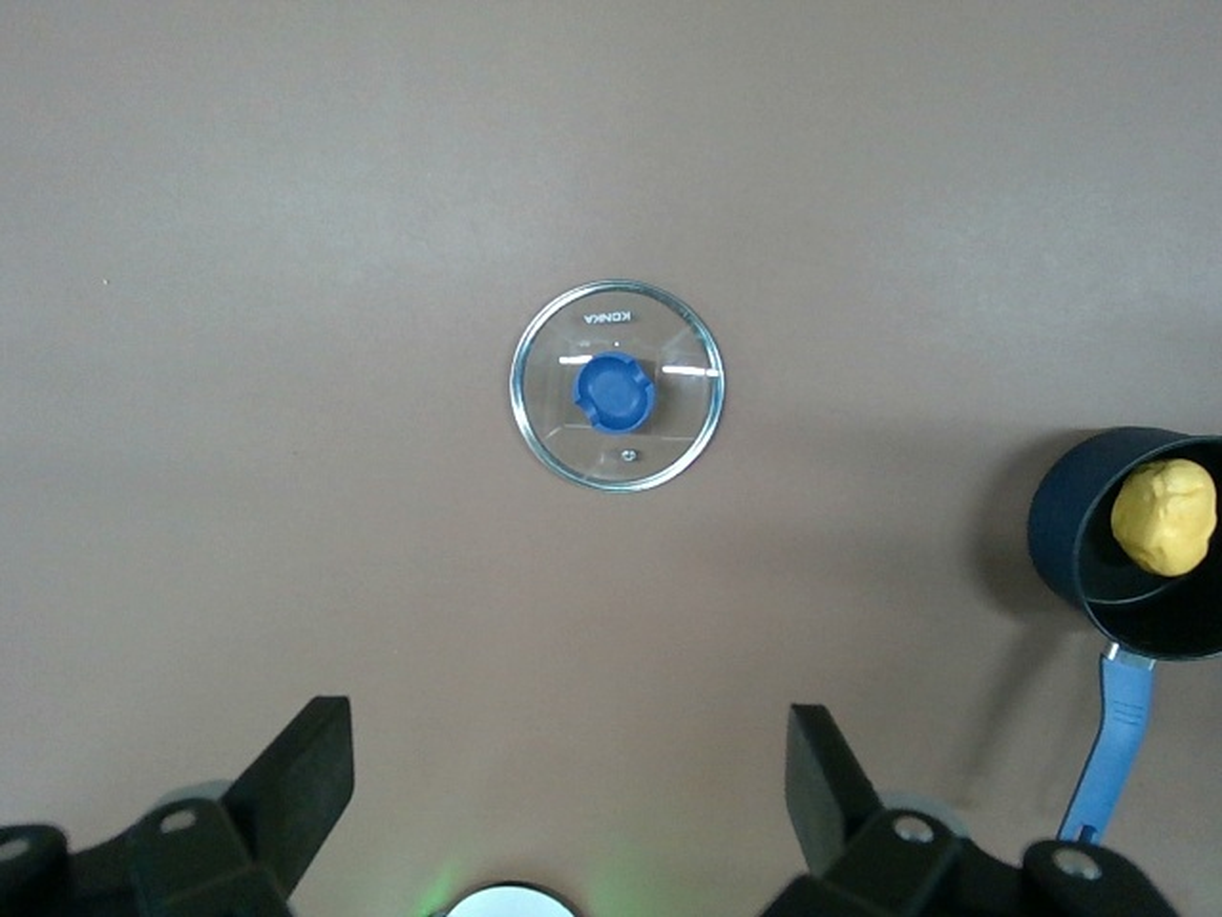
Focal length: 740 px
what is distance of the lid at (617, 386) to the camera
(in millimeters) Somewhere near 554 millimeters.
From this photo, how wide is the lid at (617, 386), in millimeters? Something like 171 millimeters.
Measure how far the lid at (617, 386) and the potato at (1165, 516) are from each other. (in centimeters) Looks like 42.5 centimeters.
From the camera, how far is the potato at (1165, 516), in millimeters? The camera is 553 millimeters from the potato at (1165, 516).
